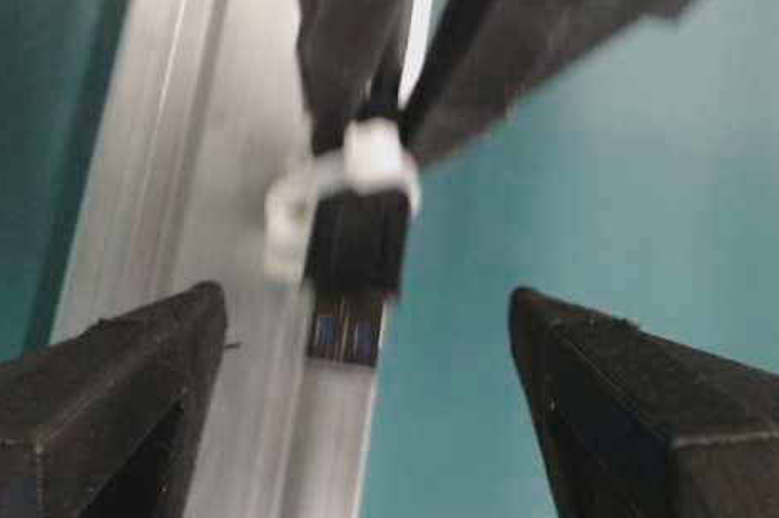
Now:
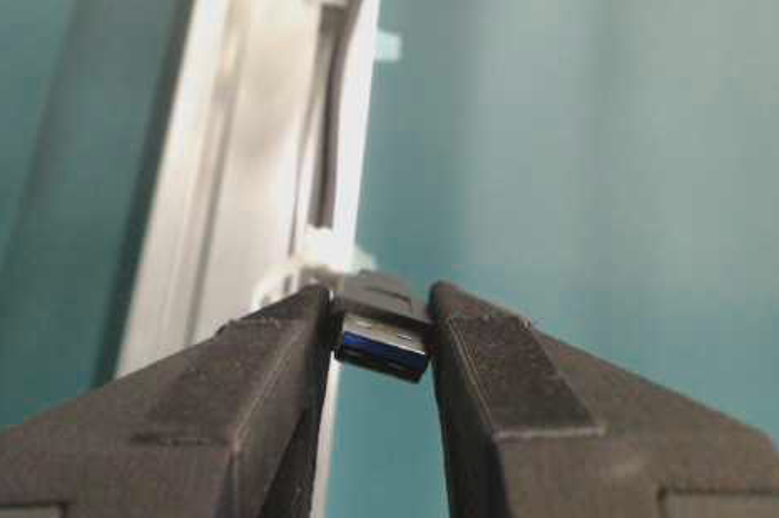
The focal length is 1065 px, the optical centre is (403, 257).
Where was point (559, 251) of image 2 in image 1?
[699, 127]
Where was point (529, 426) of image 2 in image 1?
on the gripper
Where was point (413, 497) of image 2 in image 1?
[480, 473]
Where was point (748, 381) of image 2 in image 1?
out of view
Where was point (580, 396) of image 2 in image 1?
on the gripper
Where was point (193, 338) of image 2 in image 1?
[177, 248]
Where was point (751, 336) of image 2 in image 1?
out of view
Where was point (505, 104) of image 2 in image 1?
out of view
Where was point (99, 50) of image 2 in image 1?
out of view
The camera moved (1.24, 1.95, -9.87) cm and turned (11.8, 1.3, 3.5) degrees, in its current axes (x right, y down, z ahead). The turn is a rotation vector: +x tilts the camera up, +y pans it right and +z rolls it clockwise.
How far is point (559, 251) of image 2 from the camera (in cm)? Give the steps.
In image 1: (699, 127)
Lens distortion: small
Without the rotation = (699, 127) rotated by (-11.8, -1.3, -3.5) degrees = (670, 330)
Parallax in x = 670 - 559 = 111 px
Pixels from centre = 670 - 403 = 267 px
Depth = (focal length · move right - pixels from centre · move ahead) / parallax = (1065 · 1.24 - 267 · (-9.87)) / 111 = (1320.6 - (-2635.29)) / 111 = 3955.89 / 111 = 35.6 cm
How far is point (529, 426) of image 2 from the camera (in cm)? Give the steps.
In image 1: it moves with the camera, so can't triangulate
Estimated depth ≈ 8.9 cm
